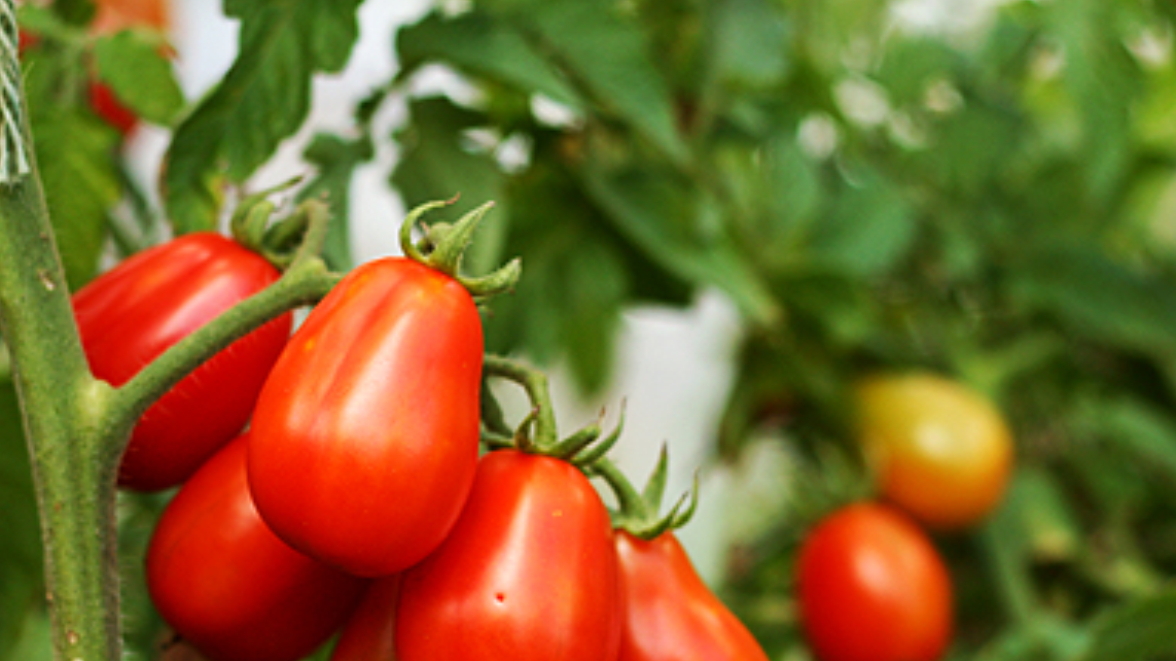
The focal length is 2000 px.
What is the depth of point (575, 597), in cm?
41.0
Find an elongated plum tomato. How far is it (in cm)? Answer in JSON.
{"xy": [371, 421], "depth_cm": 39.3}
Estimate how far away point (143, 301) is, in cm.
44.9
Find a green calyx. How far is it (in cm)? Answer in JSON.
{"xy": [452, 248], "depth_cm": 41.5}
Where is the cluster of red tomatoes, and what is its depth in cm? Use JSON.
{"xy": [415, 551], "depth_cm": 40.4}
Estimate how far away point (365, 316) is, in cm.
40.0
